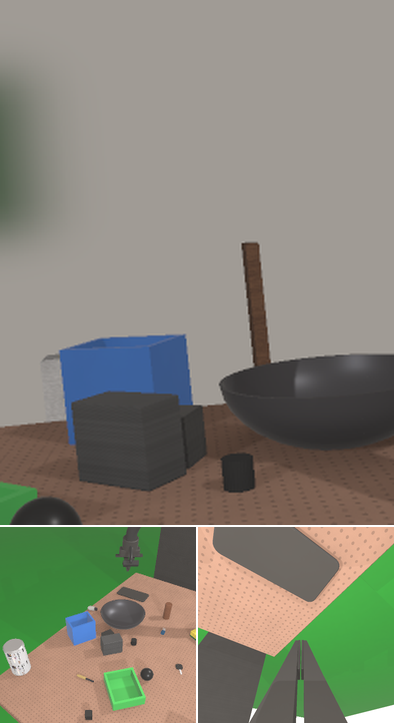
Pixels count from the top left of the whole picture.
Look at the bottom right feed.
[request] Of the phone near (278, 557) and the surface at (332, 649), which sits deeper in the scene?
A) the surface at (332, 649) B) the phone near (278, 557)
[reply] A)
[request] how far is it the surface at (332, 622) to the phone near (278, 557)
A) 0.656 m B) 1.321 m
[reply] B)
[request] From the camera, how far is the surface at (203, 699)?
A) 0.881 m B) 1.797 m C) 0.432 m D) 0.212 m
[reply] A)
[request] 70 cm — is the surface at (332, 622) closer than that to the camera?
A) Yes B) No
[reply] B)
